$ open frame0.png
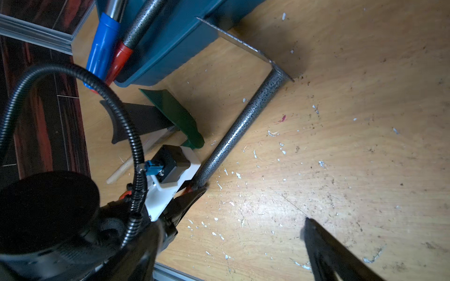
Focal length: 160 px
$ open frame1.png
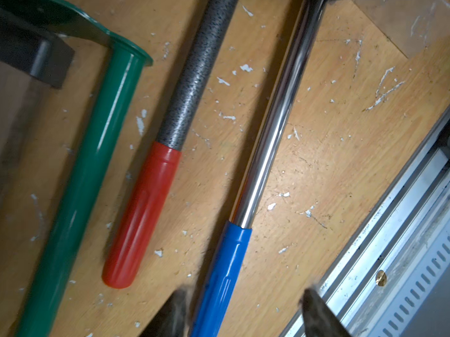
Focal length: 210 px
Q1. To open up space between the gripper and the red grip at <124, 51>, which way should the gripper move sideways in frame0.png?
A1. Right

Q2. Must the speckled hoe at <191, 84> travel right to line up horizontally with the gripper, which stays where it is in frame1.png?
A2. Yes

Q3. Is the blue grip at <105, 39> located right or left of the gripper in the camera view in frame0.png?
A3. Left

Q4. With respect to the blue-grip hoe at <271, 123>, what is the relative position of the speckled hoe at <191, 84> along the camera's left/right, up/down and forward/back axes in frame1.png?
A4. Left by 6.4 cm; up by 2.3 cm; back by 2.4 cm

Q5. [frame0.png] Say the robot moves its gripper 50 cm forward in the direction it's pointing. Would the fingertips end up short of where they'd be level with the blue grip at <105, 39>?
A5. No

